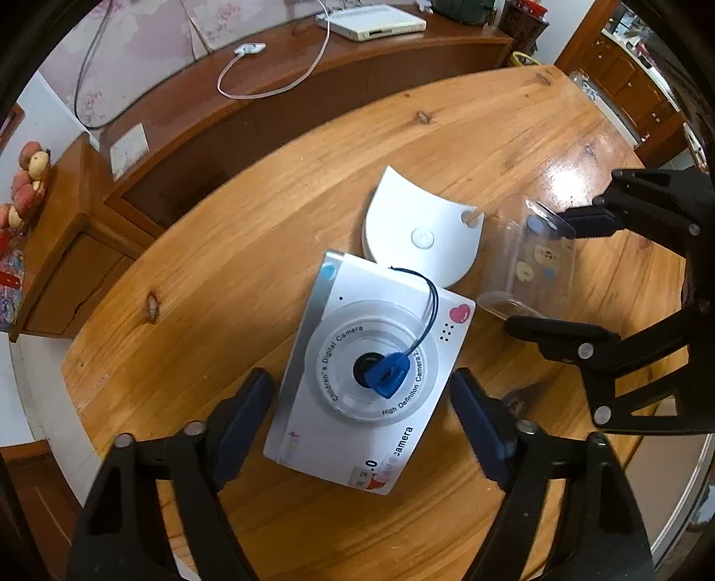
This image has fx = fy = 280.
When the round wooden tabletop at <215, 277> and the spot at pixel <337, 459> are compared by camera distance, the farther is the round wooden tabletop at <215, 277>.
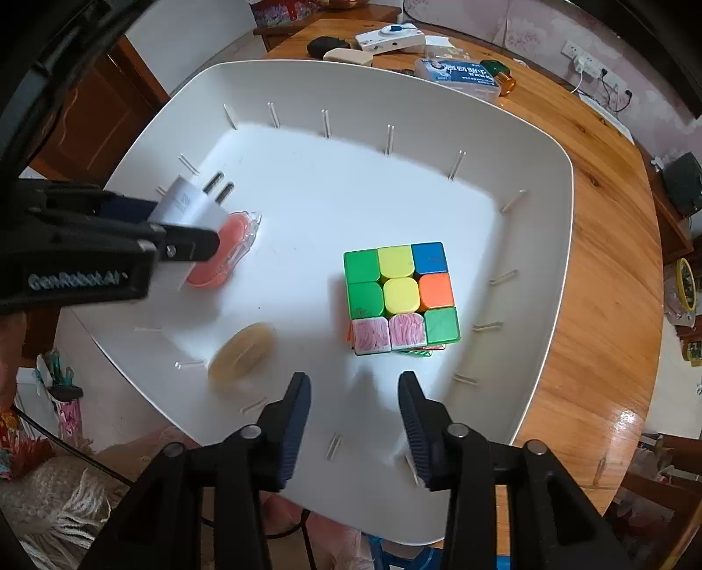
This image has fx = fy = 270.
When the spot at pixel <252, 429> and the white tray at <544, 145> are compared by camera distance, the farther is the white tray at <544, 145>.
